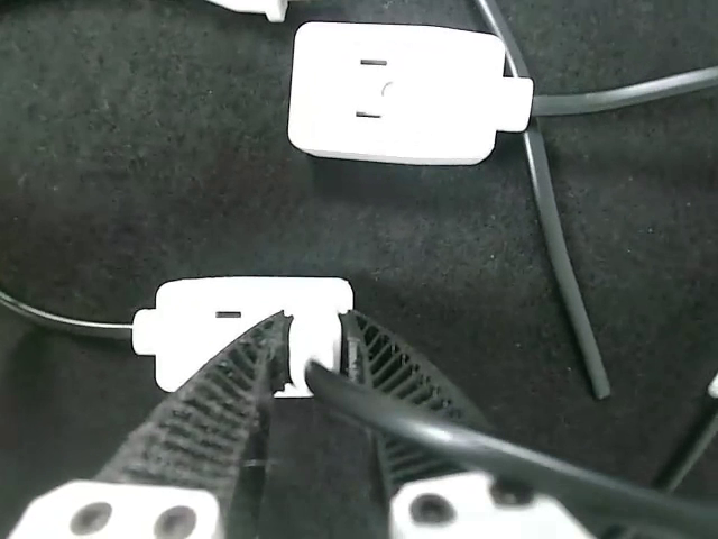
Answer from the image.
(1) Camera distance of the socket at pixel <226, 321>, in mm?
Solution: 132 millimeters
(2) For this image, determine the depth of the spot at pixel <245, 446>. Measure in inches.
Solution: 3.5 inches
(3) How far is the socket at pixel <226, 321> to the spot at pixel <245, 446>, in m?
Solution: 0.050 meters
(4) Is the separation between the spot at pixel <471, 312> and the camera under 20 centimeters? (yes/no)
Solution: Yes
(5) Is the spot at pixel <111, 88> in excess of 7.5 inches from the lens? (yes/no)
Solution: No
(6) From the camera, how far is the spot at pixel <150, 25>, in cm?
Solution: 14.1 centimeters
